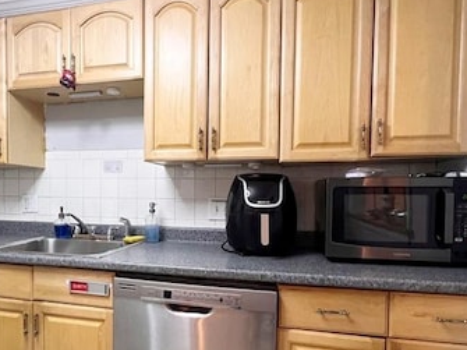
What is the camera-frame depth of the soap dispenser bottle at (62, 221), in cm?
216.4
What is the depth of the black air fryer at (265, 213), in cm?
153.7
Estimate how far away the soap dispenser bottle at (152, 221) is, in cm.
199.6
